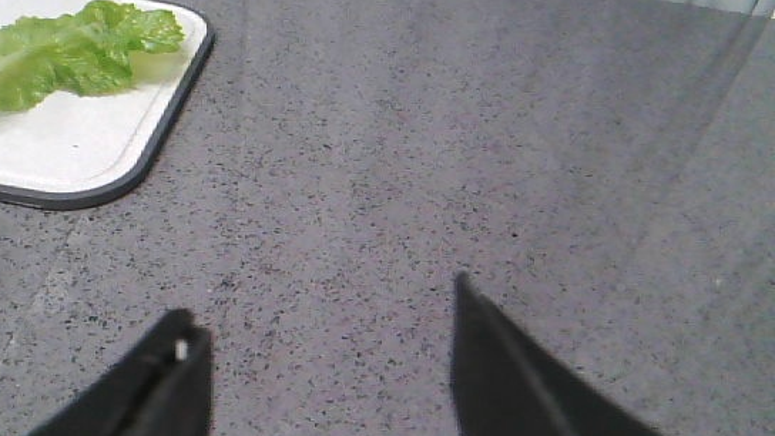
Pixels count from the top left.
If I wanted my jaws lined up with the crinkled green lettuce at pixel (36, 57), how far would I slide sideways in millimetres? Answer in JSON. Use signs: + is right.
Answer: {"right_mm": -179}
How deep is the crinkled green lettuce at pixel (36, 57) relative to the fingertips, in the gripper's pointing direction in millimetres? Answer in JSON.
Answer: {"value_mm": 335}
